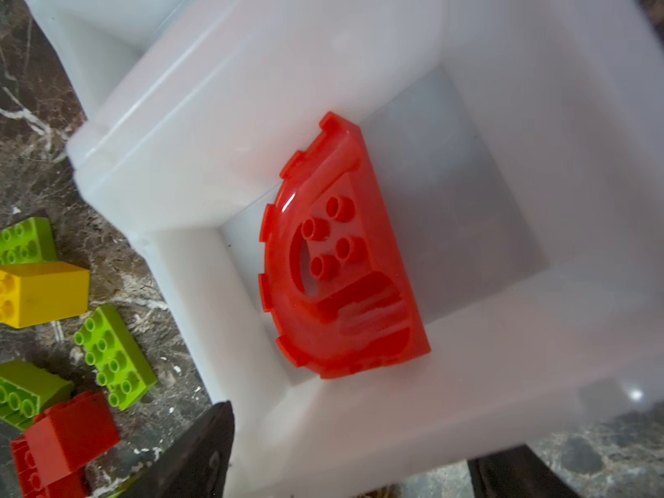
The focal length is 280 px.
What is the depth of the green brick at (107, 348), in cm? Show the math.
True size ≈ 6.2 cm
Endpoints: (89, 317), (138, 399)
Apparent size = sqrt((138 - 89)^2 + (399 - 317)^2) = 96 px
Depth = focal length * true size / apparent size = 280 * 6.2 / 96 = 18.1 cm
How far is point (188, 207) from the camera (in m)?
0.129
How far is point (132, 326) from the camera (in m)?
0.197
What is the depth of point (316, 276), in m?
0.111
